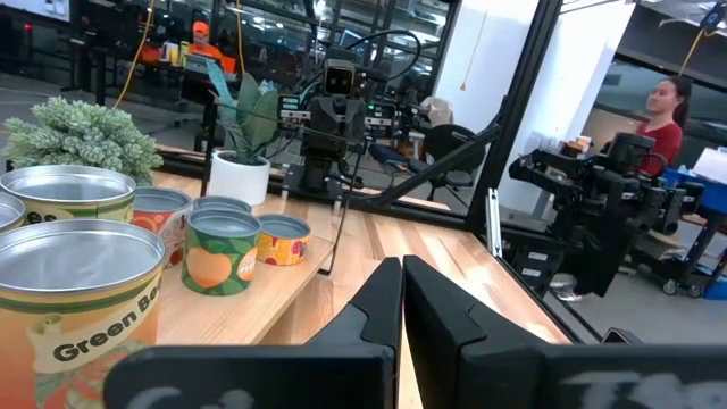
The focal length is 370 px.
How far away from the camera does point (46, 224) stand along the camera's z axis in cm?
17.4

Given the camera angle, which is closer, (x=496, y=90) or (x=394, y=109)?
(x=394, y=109)

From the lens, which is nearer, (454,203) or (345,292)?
(345,292)

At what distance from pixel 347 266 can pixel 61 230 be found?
0.372 m

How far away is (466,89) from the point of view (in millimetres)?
3652

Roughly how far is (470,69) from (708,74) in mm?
2135

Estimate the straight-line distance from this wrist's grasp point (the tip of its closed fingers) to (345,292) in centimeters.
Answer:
35.9

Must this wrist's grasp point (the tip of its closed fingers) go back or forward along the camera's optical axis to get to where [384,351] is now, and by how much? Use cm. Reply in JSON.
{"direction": "back", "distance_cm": 7.3}

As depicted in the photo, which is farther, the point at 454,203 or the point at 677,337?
the point at 677,337

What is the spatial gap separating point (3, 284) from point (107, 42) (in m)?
4.187

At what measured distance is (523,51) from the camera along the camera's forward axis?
0.733 m

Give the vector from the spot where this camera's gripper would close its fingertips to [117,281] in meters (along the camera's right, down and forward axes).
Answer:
(-0.113, 0.011, 0.041)

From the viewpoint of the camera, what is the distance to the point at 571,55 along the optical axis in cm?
333.5

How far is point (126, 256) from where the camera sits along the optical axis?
172 mm

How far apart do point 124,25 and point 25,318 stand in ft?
13.459

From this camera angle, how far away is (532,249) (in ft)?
2.775

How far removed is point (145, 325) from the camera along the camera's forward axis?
0.561 ft

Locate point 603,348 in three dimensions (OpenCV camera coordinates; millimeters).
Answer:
(23, 13, 35)

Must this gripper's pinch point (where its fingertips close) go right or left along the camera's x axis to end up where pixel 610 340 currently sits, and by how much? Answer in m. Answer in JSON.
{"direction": "right", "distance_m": 0.274}

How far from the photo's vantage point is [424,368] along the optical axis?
0.269 ft

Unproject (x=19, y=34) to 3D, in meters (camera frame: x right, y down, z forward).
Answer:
(-3.298, -1.655, 3.475)

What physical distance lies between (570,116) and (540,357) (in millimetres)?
3888

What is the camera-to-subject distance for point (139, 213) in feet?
1.008

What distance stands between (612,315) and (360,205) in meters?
2.686

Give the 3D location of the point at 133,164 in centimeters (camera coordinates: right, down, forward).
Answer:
(-28.8, -5.5, 45.0)

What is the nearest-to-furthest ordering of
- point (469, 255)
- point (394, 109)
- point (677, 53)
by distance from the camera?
point (394, 109)
point (469, 255)
point (677, 53)

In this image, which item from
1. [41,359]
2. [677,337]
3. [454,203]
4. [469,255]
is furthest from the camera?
[677,337]
